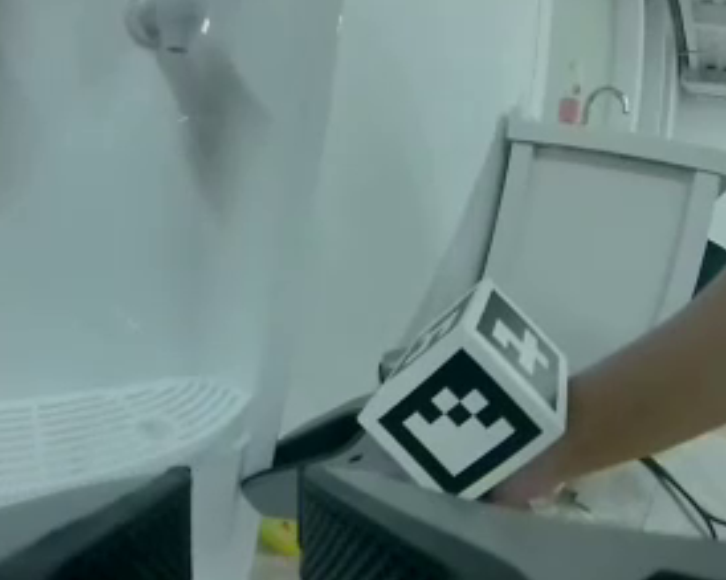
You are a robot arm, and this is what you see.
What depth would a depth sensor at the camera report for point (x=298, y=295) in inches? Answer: 9.0
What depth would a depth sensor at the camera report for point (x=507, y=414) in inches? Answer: 6.7
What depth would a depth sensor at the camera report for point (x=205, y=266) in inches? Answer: 8.1
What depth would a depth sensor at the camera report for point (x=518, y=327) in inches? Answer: 8.0
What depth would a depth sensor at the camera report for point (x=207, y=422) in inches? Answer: 7.5
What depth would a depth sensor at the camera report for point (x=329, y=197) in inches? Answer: 23.9
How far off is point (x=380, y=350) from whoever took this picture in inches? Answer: 33.0
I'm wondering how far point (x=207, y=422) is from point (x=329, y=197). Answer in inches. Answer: 18.5
